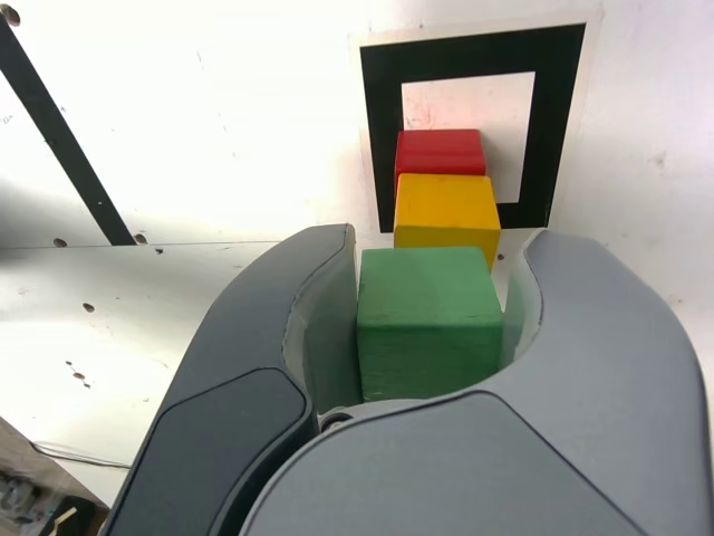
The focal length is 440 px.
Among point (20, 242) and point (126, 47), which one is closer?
point (126, 47)

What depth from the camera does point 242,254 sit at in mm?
292

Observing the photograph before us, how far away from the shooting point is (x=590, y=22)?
0.182 m

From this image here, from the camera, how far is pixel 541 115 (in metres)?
0.210

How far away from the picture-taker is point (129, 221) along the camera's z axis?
0.286 metres

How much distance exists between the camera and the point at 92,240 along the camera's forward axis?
11.89 inches

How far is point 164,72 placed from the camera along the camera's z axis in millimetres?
218

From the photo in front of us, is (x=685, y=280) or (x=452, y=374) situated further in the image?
(x=685, y=280)

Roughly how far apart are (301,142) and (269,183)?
1.35 inches

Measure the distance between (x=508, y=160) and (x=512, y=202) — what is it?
27 millimetres

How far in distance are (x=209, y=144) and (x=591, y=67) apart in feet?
0.639

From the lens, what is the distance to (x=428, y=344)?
115 millimetres

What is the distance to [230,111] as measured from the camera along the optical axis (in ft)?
0.747

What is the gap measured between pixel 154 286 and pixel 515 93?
0.897ft

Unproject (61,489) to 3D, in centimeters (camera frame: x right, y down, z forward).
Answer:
(-165.9, 125.6, 245.3)

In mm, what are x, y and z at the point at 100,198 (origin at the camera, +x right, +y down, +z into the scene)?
(-161, -45, 276)

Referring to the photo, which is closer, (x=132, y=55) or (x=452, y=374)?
(x=452, y=374)

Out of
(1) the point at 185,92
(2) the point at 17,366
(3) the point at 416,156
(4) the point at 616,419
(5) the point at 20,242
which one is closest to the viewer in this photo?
(4) the point at 616,419

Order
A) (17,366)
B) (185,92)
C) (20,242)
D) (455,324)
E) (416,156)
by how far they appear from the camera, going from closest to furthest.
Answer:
1. (455,324)
2. (416,156)
3. (185,92)
4. (20,242)
5. (17,366)

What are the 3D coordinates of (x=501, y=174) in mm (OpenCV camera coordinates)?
(79, -50, 233)

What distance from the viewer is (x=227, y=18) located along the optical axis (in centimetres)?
19.8

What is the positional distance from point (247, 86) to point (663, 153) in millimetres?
211

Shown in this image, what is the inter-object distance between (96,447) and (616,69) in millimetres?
636
